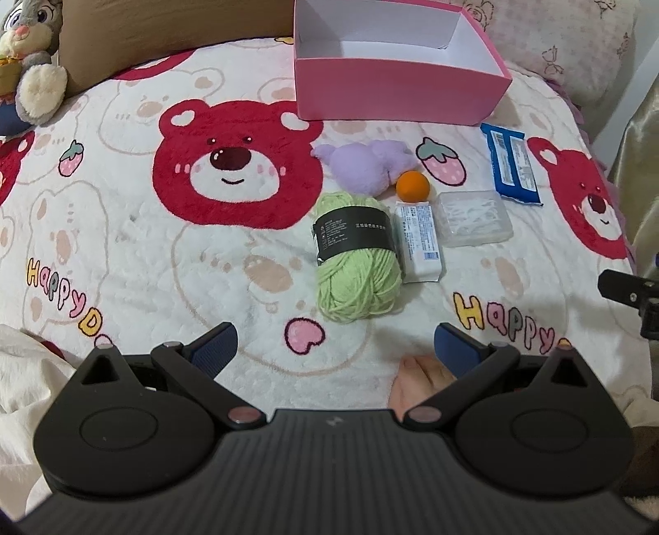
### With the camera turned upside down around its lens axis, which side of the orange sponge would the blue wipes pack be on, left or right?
left

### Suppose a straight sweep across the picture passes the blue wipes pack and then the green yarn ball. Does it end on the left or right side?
left

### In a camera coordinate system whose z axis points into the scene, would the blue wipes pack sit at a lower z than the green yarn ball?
no

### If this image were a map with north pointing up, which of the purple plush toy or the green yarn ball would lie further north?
the purple plush toy

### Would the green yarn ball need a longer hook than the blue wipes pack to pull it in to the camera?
no

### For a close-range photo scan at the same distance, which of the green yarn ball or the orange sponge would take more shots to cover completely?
the green yarn ball

